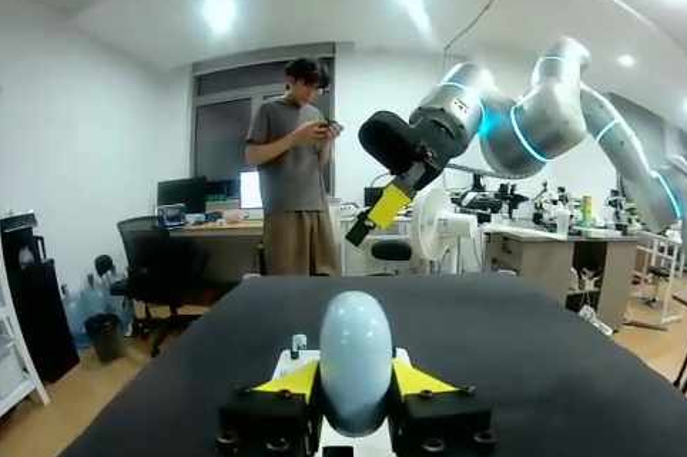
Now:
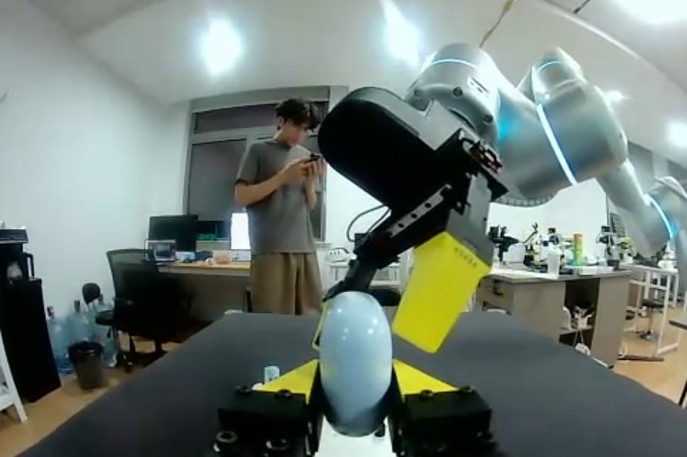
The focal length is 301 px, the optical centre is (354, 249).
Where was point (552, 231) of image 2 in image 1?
[561, 190]
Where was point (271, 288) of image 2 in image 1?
[285, 246]
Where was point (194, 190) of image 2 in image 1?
[201, 151]
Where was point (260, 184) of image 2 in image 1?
[270, 144]
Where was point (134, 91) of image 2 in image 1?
[134, 61]
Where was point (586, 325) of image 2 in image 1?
[593, 287]
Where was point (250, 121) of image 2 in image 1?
[256, 80]
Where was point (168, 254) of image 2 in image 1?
[178, 218]
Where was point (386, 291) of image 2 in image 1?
[397, 245]
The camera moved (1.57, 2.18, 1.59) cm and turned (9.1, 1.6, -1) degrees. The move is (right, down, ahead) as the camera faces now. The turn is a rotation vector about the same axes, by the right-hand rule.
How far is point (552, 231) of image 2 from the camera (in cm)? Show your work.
Match in image 1: (561, 190)
Lens distortion: too large to triangulate
Depth by eye: about 211.9 cm
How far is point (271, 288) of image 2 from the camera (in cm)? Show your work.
Match in image 1: (285, 246)
Lens distortion: small
With the camera's turn undone = (285, 246) rotated by (-9.1, -1.6, 1) degrees = (275, 293)
Parallax in y = 293 - 288 = 5 px, too small to triangulate
Depth by eye: about 135.0 cm
